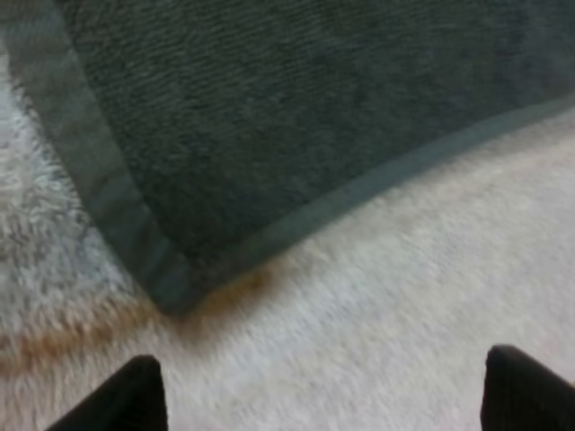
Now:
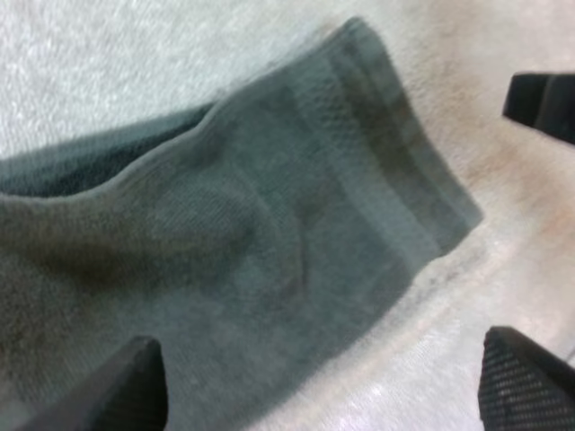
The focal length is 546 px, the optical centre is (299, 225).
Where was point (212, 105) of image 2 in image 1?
out of view
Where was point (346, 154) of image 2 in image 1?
out of view
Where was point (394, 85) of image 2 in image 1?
out of view
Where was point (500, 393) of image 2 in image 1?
on the gripper
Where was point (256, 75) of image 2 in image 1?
out of view
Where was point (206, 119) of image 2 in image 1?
out of view
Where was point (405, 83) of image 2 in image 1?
out of view
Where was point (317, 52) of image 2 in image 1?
out of view
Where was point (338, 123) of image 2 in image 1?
out of view
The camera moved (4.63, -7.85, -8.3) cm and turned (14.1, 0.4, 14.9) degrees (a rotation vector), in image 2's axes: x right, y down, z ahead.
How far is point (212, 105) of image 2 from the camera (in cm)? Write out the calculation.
In image 1: out of view, so can't triangulate
Depth ≈ 27.3 cm
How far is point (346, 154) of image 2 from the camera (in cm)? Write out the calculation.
In image 1: out of view, so can't triangulate
Depth ≈ 32.2 cm
